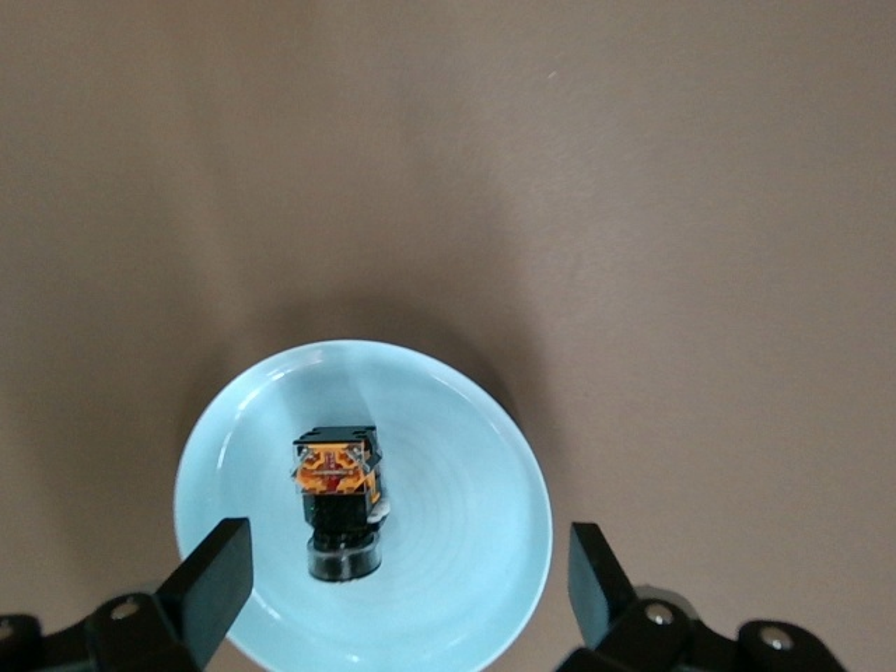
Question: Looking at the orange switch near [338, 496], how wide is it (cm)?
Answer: 3.8 cm

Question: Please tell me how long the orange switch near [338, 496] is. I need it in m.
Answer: 0.068 m

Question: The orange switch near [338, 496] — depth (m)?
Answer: 0.241 m

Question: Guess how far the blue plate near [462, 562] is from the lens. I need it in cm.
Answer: 27.3 cm

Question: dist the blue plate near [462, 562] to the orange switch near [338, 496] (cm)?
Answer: 7.7 cm

